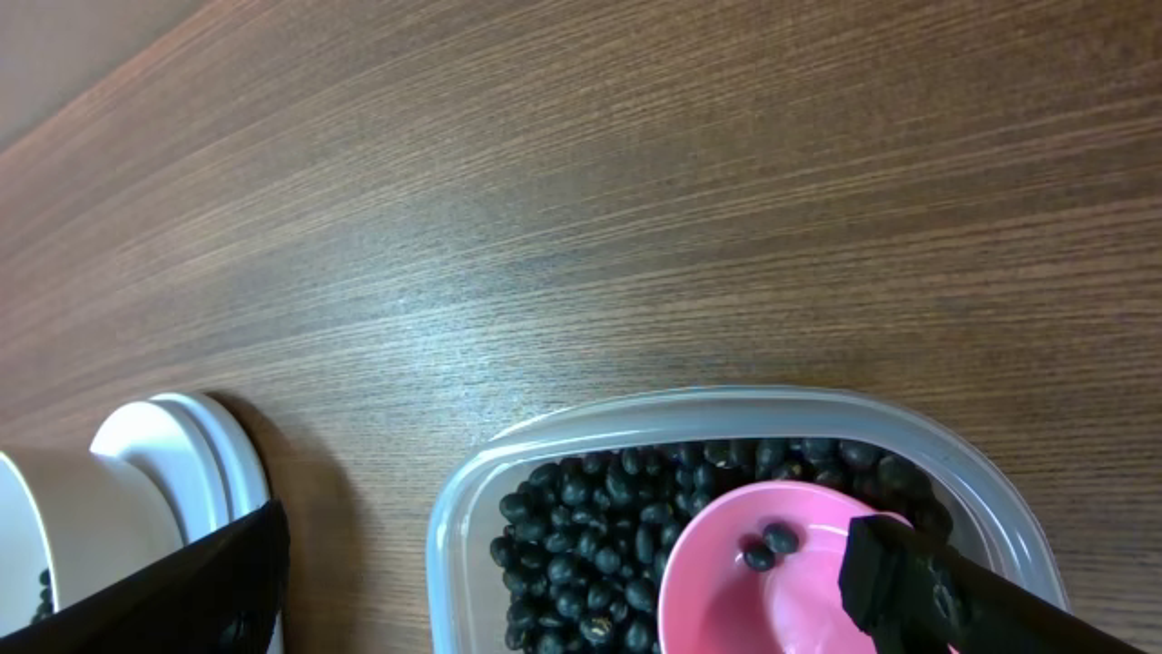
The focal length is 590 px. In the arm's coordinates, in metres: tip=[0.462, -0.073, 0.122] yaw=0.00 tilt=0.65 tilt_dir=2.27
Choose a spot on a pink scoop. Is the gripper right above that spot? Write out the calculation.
Pink scoop: pixel (736, 609)
Where the gripper would land: (717, 450)
Offset right in the image ≈ 0.007 m
Offset up in the image ≈ -0.045 m
Image right, in the arm's axes = (cos(yaw), sin(yaw)) = (cos(0.00), sin(0.00)) = (1.000, 0.000)
Image up, in the arm's axes = (-sin(yaw), cos(yaw)) = (0.000, 1.000)
Move = offset right · image right + offset up · image up = 0.007 · (1.000, 0.000) + (-0.045) · (0.000, 1.000) = (0.007, -0.045) m
New position = tip + move = (0.462, -0.073) + (0.007, -0.045) = (0.469, -0.118) m
Distance to move = √(0.007² + (-0.045)²) = 0.046 m
Lined up (within 0.02 m)? 0.046 ≥ 0.02, so no
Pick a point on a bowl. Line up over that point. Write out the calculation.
Bowl: pixel (86, 518)
Where the gripper would land: (717, 450)
Offset right in the image ≈ -0.272 m
Offset up in the image ≈ -0.045 m
Image right, in the arm's axes = (cos(yaw), sin(yaw)) = (cos(0.00), sin(0.00)) = (1.000, 0.000)
Image up, in the arm's axes = (-sin(yaw), cos(yaw)) = (0.000, 1.000)
Move = offset right · image right + offset up · image up = -0.272 · (1.000, 0.000) + (-0.045) · (0.000, 1.000) = (-0.272, -0.045) m
New position = tip + move = (0.462, -0.073) + (-0.272, -0.045) = (0.190, -0.118) m
Distance to move = √((-0.272)² + (-0.045)²) = 0.276 m
Lined up to begin with (within 0.02 m)? 0.276 ≥ 0.02, so no
